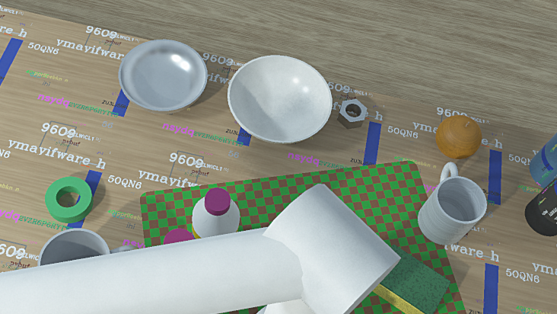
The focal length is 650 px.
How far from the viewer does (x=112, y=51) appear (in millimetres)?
1006

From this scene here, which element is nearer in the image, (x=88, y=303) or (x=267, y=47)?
(x=88, y=303)

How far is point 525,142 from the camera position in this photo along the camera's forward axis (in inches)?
40.01

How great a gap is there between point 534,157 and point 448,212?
16.7 centimetres

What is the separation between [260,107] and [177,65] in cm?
14.5

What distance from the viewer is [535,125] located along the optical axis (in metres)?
2.15

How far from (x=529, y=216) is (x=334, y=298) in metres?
0.60

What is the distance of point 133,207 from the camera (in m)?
0.88

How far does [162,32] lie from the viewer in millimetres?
2153

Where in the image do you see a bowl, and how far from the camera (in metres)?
[279, 99], 0.995 metres

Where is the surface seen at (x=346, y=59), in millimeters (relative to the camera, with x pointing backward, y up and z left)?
(-2191, 329, -229)

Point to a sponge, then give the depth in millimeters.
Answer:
(412, 287), 831 millimeters

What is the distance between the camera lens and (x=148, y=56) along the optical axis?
0.99 m

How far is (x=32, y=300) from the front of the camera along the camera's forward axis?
0.42 metres

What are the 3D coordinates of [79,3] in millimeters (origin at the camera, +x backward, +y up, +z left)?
(-2170, 516, 669)

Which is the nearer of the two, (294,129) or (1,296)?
(1,296)

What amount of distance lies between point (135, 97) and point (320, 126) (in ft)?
0.91

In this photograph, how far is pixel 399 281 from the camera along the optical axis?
833 millimetres

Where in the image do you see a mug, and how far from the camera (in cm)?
(456,204), 93.4 cm
